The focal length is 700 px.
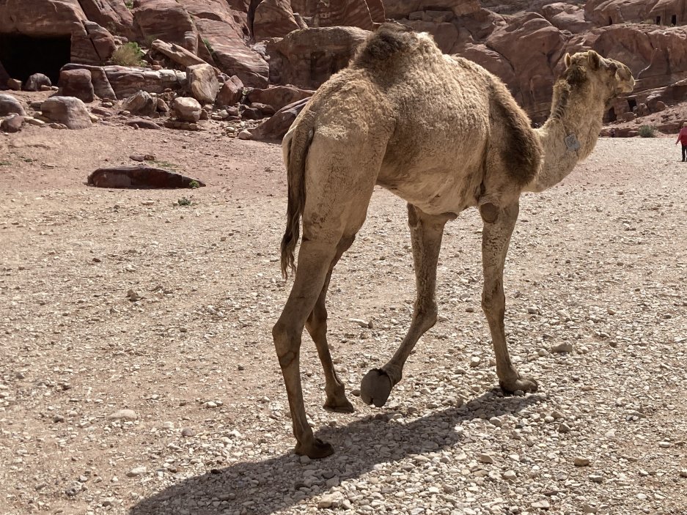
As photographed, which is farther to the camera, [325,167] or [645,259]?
[645,259]

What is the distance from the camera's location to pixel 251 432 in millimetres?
4723

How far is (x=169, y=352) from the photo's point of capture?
623 centimetres

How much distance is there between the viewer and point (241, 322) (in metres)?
6.86

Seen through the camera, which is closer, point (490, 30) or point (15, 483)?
point (15, 483)

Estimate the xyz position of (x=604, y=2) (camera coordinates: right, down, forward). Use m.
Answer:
(16.66, -16.28, 44.94)

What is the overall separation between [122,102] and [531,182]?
18194 millimetres

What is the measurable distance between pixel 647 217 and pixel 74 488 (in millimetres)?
9149

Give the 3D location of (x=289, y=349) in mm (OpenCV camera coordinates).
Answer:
(-301, 516, 3965)

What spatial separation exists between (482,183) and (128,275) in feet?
16.2

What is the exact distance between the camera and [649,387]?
5.08m

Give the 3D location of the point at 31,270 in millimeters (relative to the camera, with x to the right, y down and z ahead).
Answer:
(-3824, 162, 8641)

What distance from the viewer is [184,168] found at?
1572cm

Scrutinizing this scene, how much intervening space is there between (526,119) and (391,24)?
1359 mm

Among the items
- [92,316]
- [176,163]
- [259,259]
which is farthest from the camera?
[176,163]

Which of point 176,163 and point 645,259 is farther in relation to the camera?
point 176,163

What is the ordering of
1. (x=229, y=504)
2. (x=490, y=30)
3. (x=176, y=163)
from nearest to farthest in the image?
(x=229, y=504), (x=176, y=163), (x=490, y=30)

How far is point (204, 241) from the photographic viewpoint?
988 cm

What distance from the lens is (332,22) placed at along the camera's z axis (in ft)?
105

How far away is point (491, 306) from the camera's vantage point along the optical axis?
17.3 ft

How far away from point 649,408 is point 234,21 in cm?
3119

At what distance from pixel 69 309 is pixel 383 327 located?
3329mm

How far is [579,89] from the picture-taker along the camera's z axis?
596 centimetres
